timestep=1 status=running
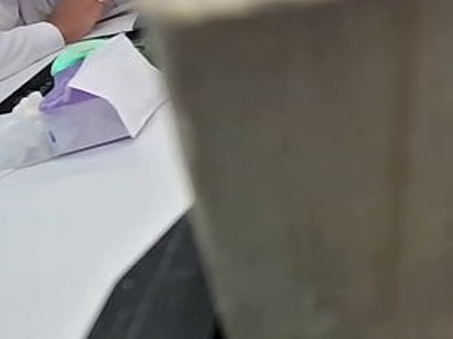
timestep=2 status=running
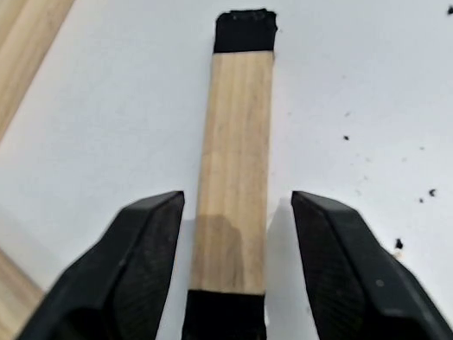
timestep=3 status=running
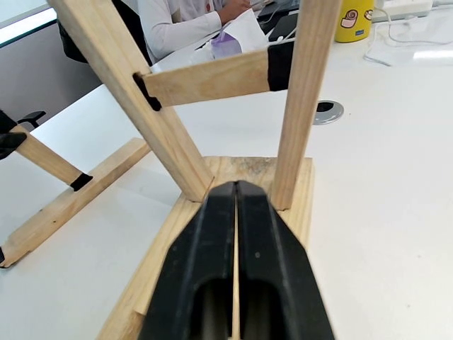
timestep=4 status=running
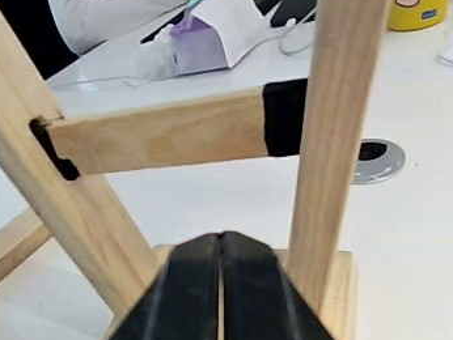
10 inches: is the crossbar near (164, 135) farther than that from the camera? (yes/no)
No
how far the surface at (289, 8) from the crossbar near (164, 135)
23.7 inches
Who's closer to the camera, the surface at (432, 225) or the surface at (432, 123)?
The surface at (432, 225)
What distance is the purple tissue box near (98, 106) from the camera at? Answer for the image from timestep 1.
21.8 inches
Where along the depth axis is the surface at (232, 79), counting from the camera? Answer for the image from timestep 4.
21.6 inches
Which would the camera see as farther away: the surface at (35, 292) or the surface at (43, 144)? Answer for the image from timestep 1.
The surface at (43, 144)
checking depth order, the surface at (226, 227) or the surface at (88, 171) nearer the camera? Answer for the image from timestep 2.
The surface at (226, 227)
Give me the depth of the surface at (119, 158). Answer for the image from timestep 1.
21.2 inches
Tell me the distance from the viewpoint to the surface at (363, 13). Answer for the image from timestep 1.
1.7 inches
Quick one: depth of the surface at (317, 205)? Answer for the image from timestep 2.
3.0 inches
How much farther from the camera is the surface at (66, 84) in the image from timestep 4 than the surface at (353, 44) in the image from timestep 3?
11.5 inches
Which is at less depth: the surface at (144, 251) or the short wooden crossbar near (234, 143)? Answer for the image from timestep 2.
The surface at (144, 251)
